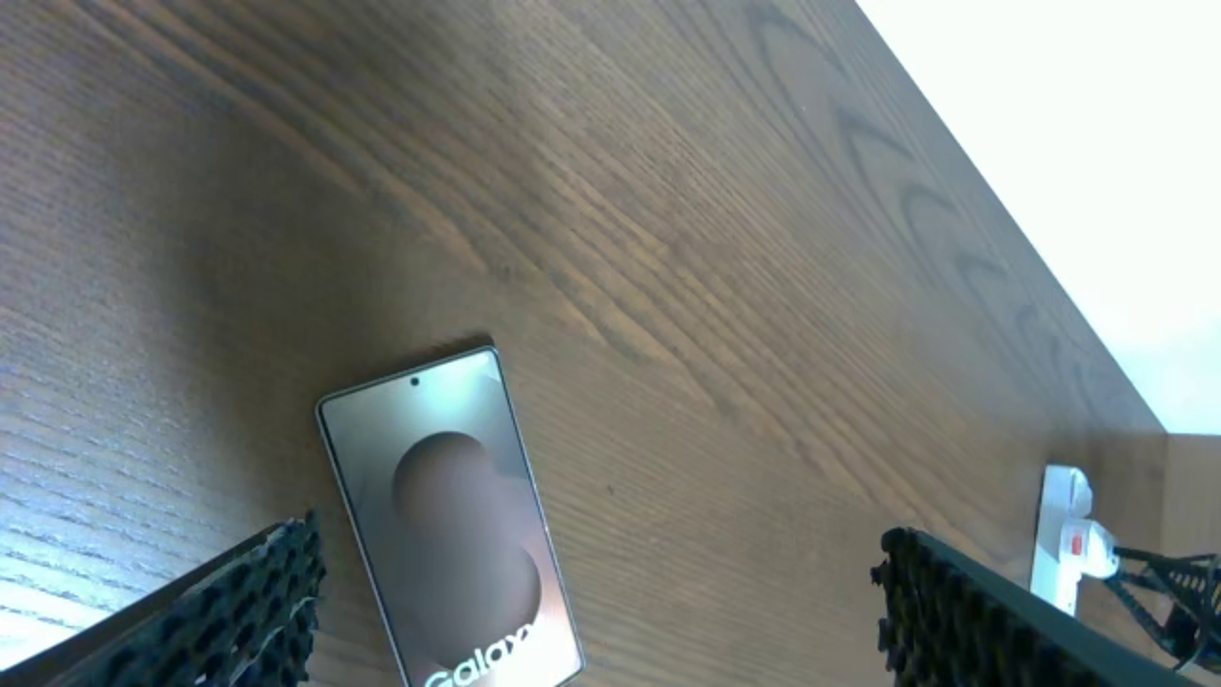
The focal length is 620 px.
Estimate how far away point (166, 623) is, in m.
0.066
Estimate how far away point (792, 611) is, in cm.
40.6
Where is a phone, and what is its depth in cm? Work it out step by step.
Pixel: (426, 449)
Edges: (364, 562), (540, 510)
Size in the image = √((540 − 364)² + (562 − 510)²) = 184 px
True size ≈ 7.7 cm
Distance = focal length × true size / size in the image = 620 × 7.7 / 184 = 25.9 cm
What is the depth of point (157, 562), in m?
0.207
